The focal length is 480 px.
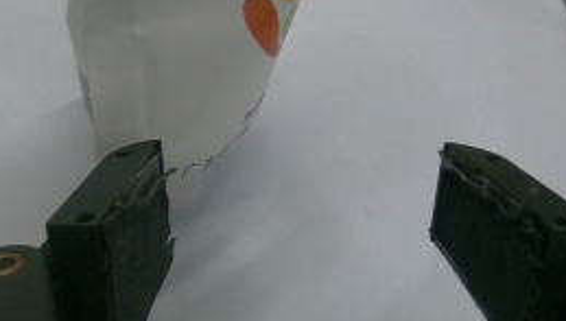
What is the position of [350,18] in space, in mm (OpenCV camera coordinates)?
(32, -67, 228)

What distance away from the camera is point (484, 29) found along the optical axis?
0.255 metres

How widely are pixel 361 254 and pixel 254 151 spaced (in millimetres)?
49

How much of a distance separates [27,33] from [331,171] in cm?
11.7

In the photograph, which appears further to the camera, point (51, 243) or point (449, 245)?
point (449, 245)

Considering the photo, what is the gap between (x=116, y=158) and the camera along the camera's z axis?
0.299ft

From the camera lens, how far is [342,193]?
158 mm

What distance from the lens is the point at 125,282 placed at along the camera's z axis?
0.252ft

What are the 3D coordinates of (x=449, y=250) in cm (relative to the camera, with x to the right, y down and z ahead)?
(3.6, 1.9, 10.1)

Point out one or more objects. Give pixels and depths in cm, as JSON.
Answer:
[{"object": "salt bag", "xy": [182, 25], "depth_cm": 9.8}]

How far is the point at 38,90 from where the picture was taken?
0.501ft

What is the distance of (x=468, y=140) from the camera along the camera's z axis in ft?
0.631

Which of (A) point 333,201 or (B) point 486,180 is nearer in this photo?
(B) point 486,180

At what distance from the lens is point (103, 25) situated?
0.094 meters

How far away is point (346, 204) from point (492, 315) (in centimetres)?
7.3

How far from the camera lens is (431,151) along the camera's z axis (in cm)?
18.3

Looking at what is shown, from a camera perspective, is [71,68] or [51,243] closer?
[51,243]

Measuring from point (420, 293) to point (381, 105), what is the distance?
80 millimetres
